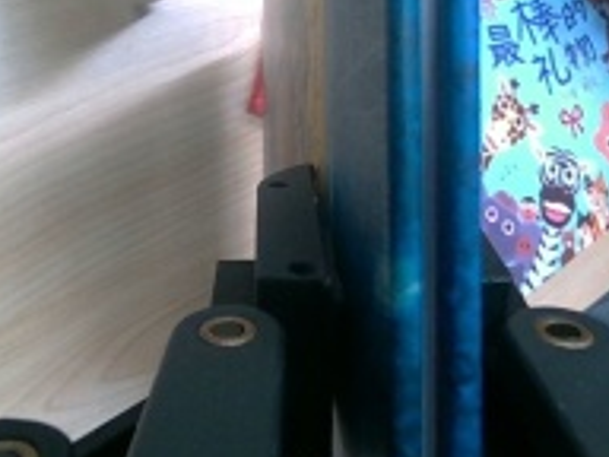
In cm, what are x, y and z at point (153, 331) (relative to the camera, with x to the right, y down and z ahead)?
(-7.5, 5.1, 34.1)

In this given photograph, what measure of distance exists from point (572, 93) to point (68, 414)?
369mm

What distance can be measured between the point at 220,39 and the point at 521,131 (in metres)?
0.20

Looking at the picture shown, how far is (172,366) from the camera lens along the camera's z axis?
69mm

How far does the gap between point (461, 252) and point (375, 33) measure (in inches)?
0.94

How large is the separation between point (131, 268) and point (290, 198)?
242mm

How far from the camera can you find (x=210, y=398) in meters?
0.06

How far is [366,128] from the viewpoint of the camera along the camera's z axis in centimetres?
7.6

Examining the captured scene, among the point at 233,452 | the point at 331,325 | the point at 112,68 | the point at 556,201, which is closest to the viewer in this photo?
the point at 233,452

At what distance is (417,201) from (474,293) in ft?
0.03

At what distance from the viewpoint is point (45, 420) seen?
12.38 inches

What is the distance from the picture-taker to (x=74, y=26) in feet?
1.07

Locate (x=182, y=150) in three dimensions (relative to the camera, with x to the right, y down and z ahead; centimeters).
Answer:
(-6.3, -4.0, 35.1)

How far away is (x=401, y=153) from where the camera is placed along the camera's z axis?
0.218ft

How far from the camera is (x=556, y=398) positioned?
65mm

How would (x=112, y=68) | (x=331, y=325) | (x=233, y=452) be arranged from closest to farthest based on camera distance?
(x=233, y=452), (x=331, y=325), (x=112, y=68)

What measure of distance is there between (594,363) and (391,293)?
2.2 centimetres

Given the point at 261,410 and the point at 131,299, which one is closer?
the point at 261,410

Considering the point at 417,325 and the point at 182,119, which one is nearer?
the point at 417,325

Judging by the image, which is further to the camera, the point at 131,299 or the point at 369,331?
the point at 131,299

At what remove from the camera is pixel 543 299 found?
0.47 metres

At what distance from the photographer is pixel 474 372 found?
0.219 ft

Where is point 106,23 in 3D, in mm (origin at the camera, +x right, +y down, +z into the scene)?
(-98, -101, 333)
